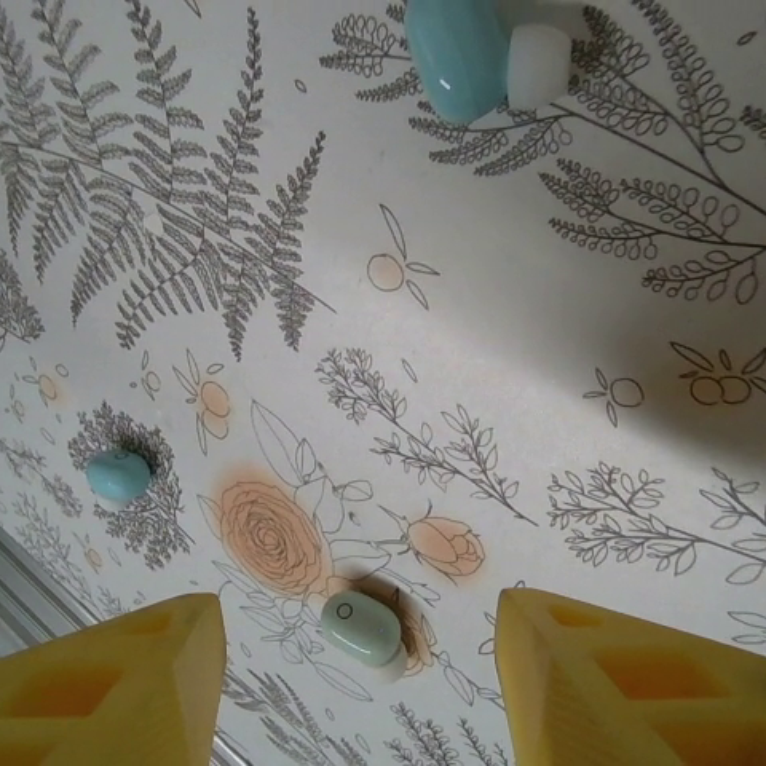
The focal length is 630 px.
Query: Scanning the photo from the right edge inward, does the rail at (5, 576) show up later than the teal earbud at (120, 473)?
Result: Yes.
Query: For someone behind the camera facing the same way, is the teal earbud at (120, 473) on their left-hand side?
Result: Yes.
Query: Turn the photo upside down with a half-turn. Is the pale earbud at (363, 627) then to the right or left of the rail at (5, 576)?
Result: Left.
